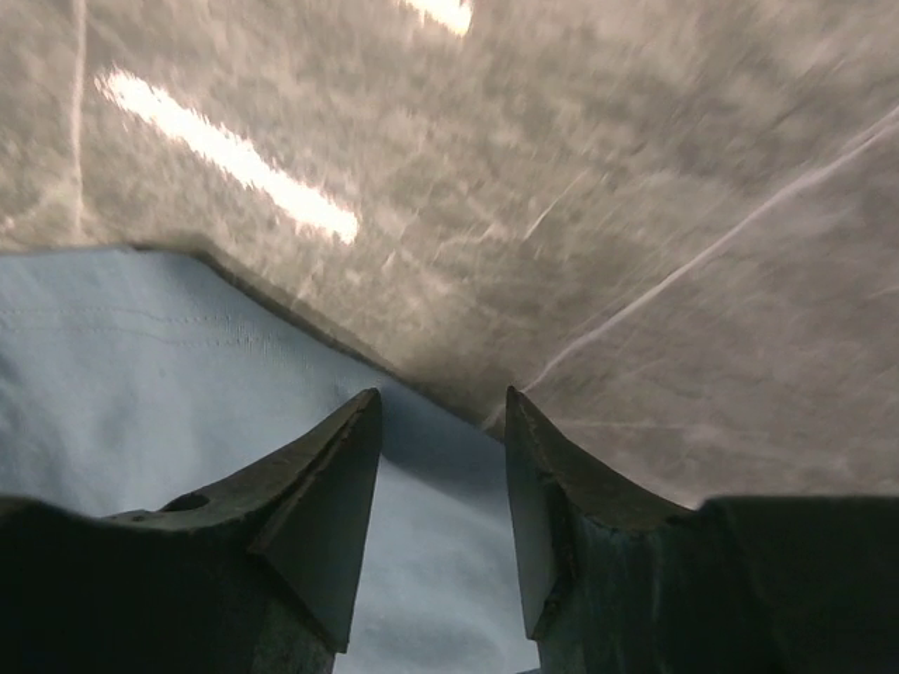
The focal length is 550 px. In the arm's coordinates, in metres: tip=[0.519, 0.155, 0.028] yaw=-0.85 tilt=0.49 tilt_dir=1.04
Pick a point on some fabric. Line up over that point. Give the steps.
Fabric: pixel (151, 379)
Where the gripper would land: (446, 388)
Offset right in the image ≈ -0.095 m
Offset up in the image ≈ -0.005 m
Image right, in the arm's axes = (cos(yaw), sin(yaw)) = (cos(-0.85), sin(-0.85)) = (0.660, -0.751)
Image up, in the arm's axes = (-sin(yaw), cos(yaw)) = (0.751, 0.660)
Move = offset right · image right + offset up · image up = -0.095 · (0.660, -0.751) + (-0.005) · (0.751, 0.660) = (-0.066, 0.068) m
New position = tip + move = (0.519, 0.155) + (-0.066, 0.068) = (0.453, 0.223) m
Distance to move = √((-0.066)² + 0.068²) = 0.095 m
Lined up already (within 0.02 m)? 0.095 ≥ 0.02, so no
